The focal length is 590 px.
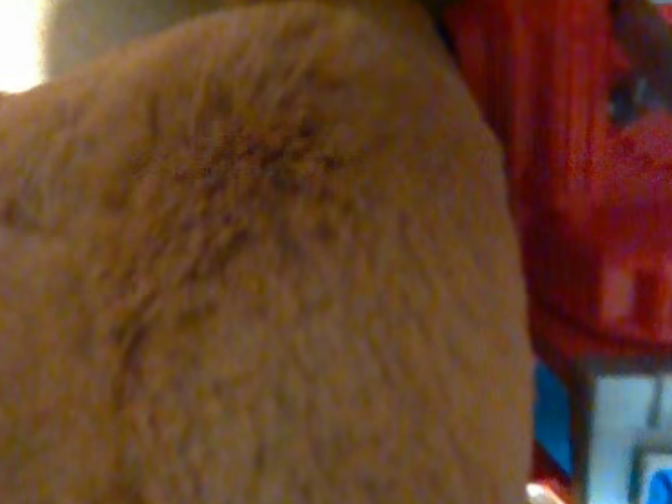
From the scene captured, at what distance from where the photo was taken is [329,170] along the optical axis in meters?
0.060

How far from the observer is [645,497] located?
2.89 inches

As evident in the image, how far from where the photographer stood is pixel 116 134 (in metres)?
0.058

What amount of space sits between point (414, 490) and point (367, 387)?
10 millimetres

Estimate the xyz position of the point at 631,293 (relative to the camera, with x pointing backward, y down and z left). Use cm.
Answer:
(-7.0, 0.5, -3.2)

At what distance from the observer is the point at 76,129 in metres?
0.058

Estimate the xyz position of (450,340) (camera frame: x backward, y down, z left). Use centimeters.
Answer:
(-5.9, 0.9, -1.1)

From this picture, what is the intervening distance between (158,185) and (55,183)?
1.1cm

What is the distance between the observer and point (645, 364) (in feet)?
0.226

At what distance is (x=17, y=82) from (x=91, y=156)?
3.10 inches

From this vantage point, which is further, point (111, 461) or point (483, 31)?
point (483, 31)

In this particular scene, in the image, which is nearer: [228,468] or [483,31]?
[228,468]

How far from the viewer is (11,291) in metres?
0.055

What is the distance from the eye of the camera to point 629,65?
0.067 m

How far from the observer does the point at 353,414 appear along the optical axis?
2.20 inches

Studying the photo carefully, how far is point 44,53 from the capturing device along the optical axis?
11.6cm

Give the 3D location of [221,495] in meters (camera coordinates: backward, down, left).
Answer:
(-0.053, 0.023, 0.011)

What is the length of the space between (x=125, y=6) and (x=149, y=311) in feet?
0.274
